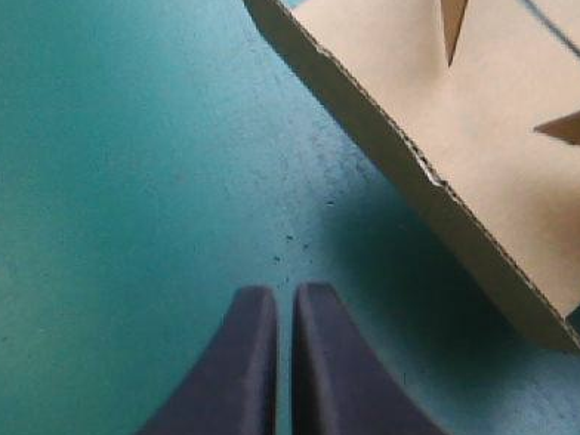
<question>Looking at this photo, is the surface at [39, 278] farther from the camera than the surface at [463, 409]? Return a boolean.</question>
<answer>true</answer>
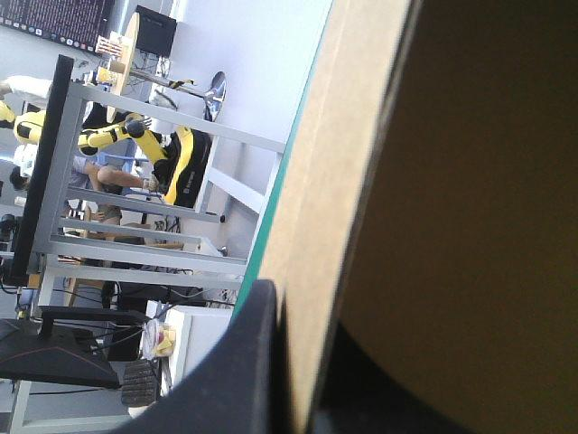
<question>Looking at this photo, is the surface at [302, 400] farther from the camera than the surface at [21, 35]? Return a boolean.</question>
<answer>false</answer>
